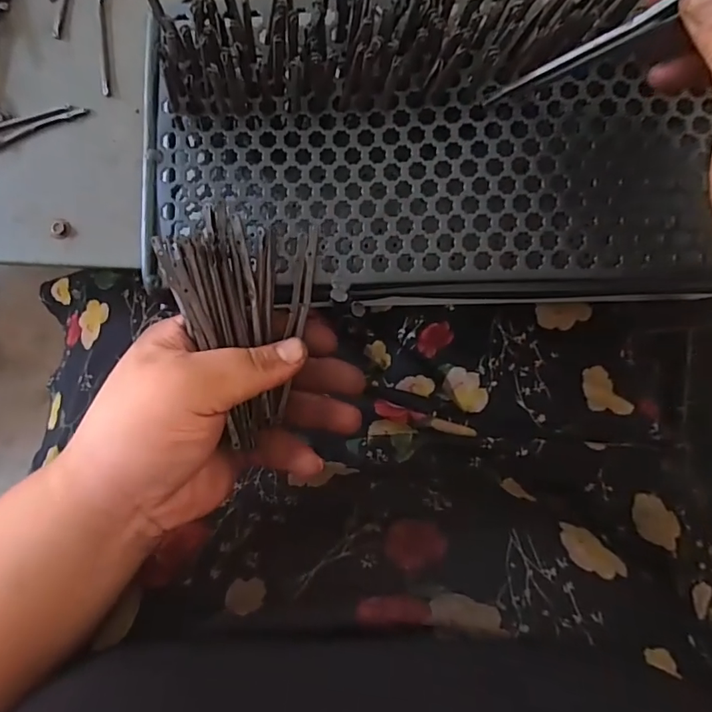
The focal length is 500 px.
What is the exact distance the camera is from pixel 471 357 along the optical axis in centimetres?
37.9

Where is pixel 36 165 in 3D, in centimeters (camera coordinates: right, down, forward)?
(-21.9, -13.1, 31.2)

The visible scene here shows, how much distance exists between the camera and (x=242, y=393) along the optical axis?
8.39 inches

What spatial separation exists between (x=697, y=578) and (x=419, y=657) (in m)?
0.239

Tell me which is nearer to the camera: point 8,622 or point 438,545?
point 8,622

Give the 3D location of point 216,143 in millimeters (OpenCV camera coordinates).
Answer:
(-69, -104, 234)

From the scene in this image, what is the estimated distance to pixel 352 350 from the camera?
41.7 cm

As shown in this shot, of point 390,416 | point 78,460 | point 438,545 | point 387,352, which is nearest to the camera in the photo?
point 78,460

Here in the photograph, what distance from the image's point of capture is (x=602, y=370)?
368mm

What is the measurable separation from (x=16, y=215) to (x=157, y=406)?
228mm

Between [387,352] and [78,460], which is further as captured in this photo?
[387,352]

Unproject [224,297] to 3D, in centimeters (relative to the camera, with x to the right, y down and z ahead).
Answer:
(-6.2, -2.7, 22.4)

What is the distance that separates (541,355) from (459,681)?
0.207m

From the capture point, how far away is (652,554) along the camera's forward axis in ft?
1.117

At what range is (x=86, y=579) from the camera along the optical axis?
20.8 cm

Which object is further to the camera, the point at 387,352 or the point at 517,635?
the point at 387,352

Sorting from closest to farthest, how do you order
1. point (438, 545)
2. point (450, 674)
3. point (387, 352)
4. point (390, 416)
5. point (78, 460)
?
point (78, 460) < point (450, 674) < point (438, 545) < point (390, 416) < point (387, 352)

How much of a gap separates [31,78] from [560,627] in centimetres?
45.0

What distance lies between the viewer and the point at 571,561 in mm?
282

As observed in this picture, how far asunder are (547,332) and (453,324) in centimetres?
6.5

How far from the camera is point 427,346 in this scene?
40.1 centimetres

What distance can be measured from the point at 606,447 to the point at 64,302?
42.3 centimetres

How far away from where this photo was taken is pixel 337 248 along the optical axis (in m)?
0.240
